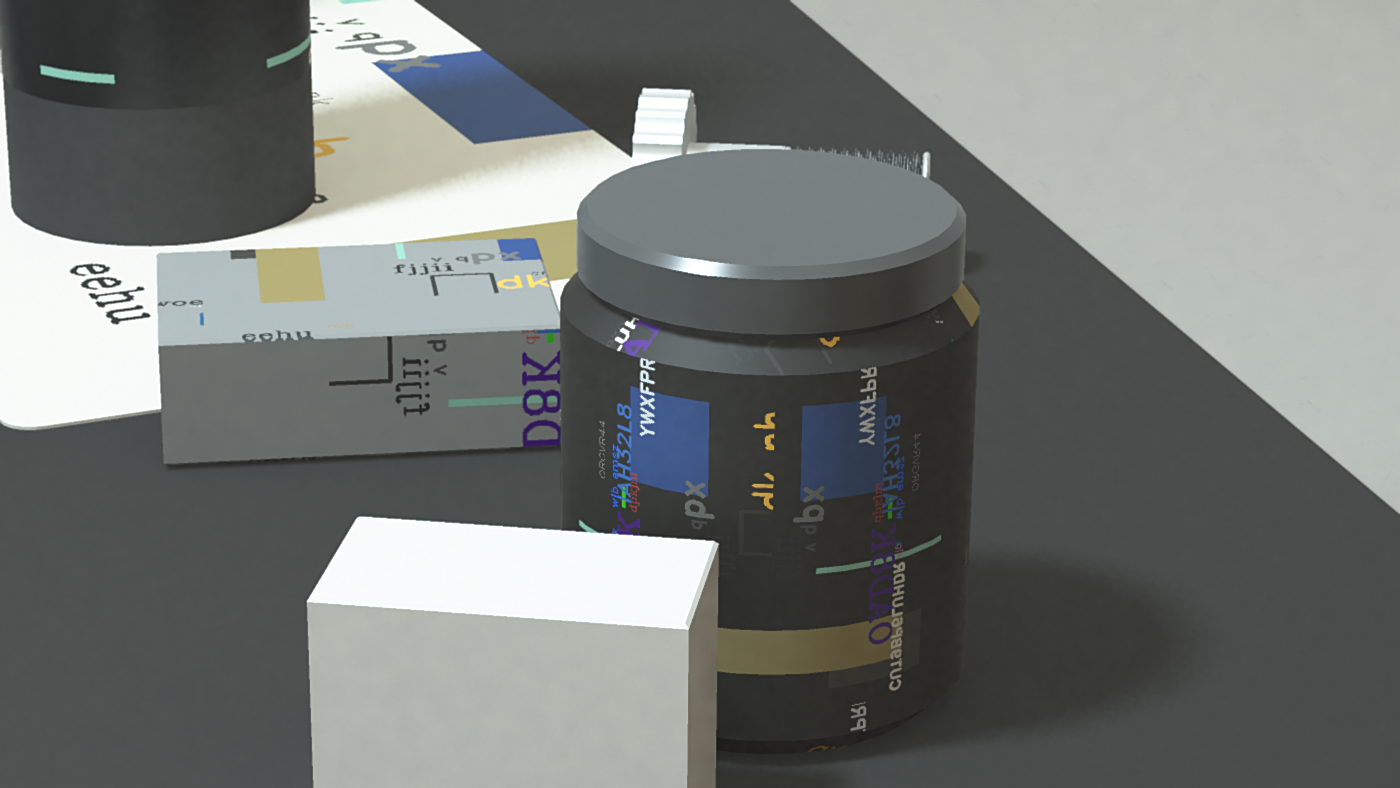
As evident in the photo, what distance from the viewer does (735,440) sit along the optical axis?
66.3cm

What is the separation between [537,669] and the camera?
0.630 m

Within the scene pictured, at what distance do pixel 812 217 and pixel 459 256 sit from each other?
0.208m

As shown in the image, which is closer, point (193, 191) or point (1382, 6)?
point (193, 191)

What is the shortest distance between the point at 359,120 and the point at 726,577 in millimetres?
444

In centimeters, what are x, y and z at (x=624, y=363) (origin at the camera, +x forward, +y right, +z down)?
(66.8, -1.5, -0.6)

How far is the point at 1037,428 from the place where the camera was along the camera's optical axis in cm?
85.6

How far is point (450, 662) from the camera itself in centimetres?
63.2

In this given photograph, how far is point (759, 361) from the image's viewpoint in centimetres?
65.8

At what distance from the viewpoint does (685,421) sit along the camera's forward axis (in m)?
0.664

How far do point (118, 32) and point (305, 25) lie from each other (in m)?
0.060

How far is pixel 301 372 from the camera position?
2.695ft

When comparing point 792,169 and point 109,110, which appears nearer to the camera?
point 792,169

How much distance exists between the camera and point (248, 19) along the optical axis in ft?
3.153

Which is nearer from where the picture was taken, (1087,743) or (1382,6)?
(1087,743)

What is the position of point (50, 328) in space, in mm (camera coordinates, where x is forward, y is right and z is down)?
(911, -170, -17)

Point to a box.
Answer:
(356, 351)

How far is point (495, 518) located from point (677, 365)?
5.92 inches
